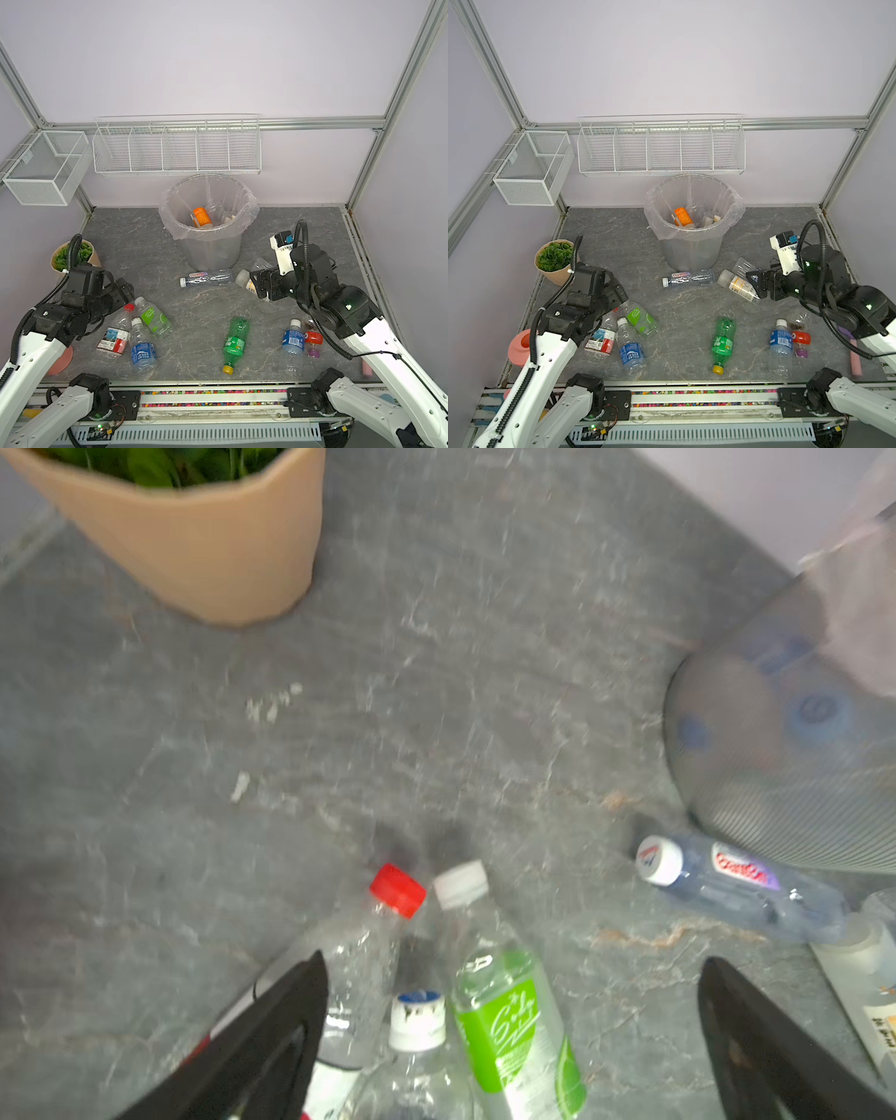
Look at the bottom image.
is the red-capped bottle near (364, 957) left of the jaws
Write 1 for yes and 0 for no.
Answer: 1
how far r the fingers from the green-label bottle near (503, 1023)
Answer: 14.9 cm.
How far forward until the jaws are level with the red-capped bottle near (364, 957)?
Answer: 8.8 cm.
